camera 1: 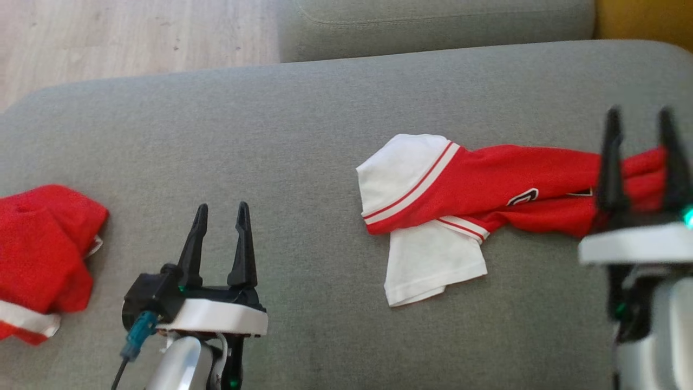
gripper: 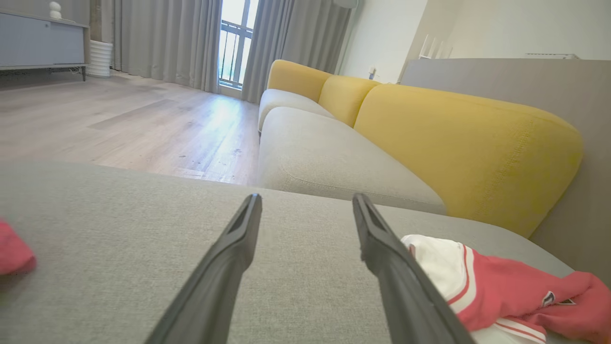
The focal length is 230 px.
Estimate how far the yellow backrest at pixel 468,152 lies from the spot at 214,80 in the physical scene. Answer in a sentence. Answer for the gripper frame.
I get 3.35 meters.
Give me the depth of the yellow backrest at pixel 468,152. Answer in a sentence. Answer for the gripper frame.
Its depth is about 0.74 meters.
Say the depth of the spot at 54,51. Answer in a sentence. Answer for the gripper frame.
I'd estimate 1.68 meters.
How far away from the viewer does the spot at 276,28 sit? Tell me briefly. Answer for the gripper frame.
Somewhere near 3.10 meters.
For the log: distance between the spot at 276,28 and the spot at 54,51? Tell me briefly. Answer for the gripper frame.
~2.36 meters
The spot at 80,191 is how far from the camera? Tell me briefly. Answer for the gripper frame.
Maybe 0.28 meters.
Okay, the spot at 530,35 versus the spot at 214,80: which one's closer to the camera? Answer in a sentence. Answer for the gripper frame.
That's the spot at 530,35.
